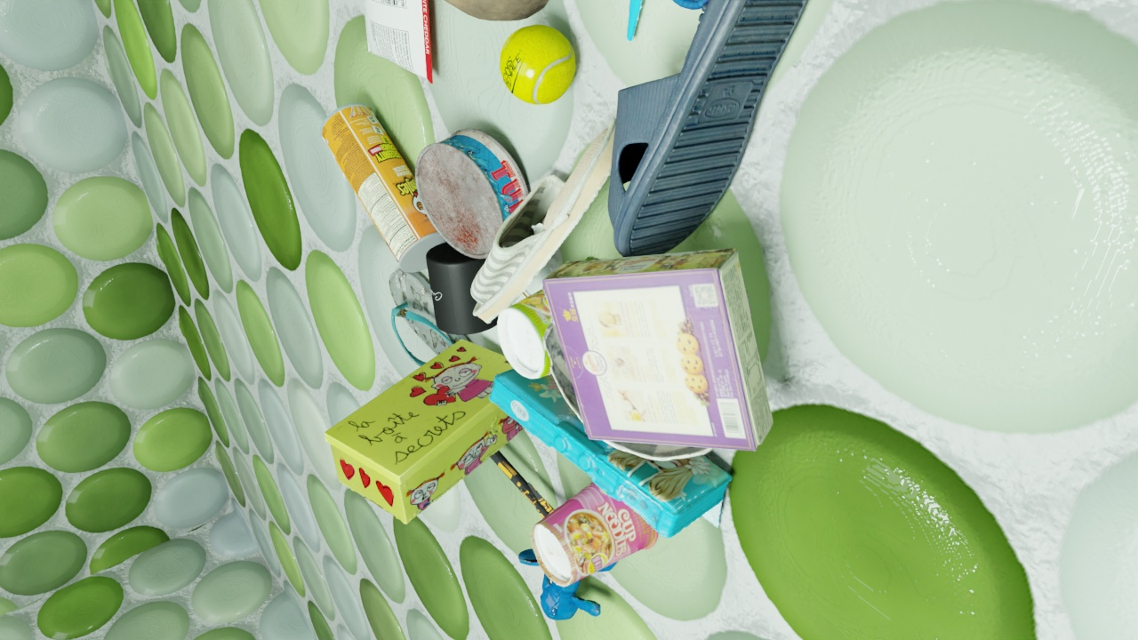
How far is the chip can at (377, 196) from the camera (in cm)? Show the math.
Edge pixels: (334, 112), (425, 268)
Real span parallel to the image plane ≈ 22.5 cm
Span in pixels = √((425 − 334)² + (268 − 112)²) = 181 px
Focal length ≈ 820 px
Depth = focal length × real span / span in pixels = 820 × 22.5 / 181 = 101.9 cm
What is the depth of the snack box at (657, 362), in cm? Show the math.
Edge pixels: (559, 346), (757, 346)
Real span parallel to the image plane ≈ 14.8 cm
Span in pixels = 757 − 559 = 198 px
Depth = focal length × real span / span in pixels = 820 × 14.8 / 198 = 61.3 cm
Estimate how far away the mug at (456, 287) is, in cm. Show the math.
Edge pixels: (447, 243), (464, 335)
Real span parallel to the image plane ≈ 10.9 cm
Span in pixels = √((464 − 447)² + (335 − 243)²) = 94 px
Depth = focal length × real span / span in pixels = 820 × 10.9 / 94 = 95.1 cm
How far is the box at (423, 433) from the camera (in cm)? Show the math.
Edge pixels: (339, 481), (510, 366)
Real span parallel to the image plane ≈ 23.4 cm
Span in pixels = √((510 − 339)² + (481 − 366)²) = 206 px
Depth = focal length × real span / span in pixels = 820 × 23.4 / 206 = 93.1 cm
